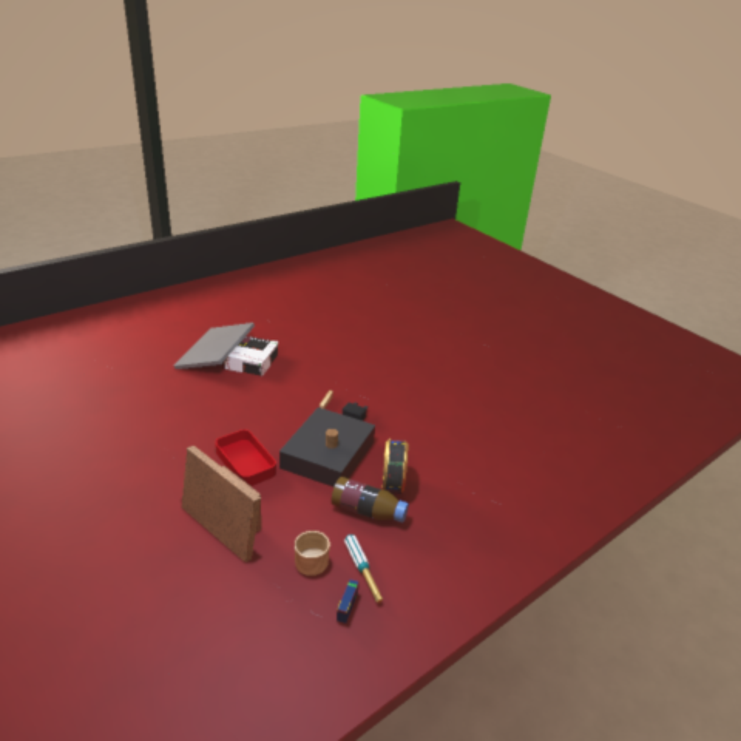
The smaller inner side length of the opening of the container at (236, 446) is 2.3 inches.
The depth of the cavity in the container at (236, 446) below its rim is 0.8 inches.
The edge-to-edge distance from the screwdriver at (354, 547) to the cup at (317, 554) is 1.2 inches.
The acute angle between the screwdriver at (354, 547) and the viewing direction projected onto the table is 24 degrees.
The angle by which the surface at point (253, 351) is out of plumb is 90 degrees.
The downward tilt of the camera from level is 33 degrees.
